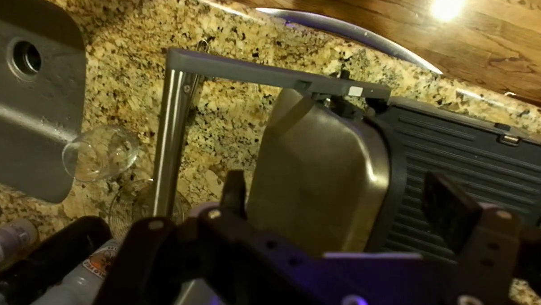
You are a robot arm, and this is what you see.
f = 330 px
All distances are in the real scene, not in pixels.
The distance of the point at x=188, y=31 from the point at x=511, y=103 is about 486 mm.
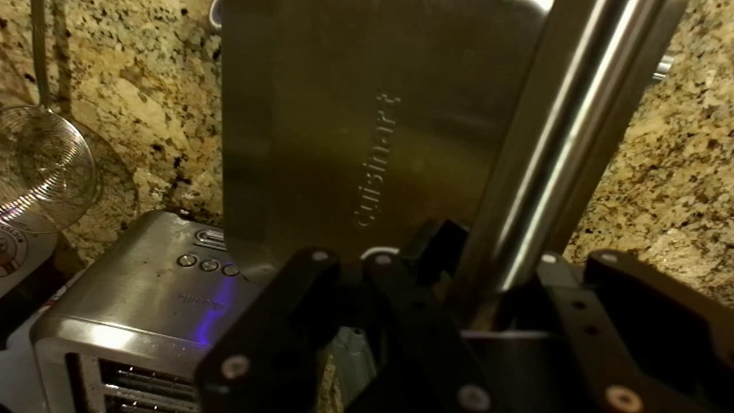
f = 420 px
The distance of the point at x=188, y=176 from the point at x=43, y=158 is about 171 mm.
